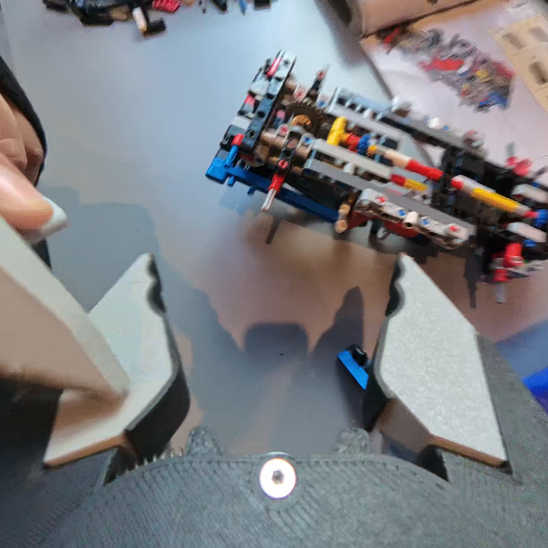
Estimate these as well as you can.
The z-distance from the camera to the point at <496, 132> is 0.271 m.
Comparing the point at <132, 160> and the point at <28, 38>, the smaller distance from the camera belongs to the point at <132, 160>.
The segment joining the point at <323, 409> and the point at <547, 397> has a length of 0.123 m.
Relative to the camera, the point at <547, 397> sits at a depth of 0.149 m.
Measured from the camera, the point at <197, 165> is 0.286 m away.
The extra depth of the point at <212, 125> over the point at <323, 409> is 0.102 m.
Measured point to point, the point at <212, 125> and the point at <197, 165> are 0.051 m apart.
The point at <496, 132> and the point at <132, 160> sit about 0.348 m from each other.
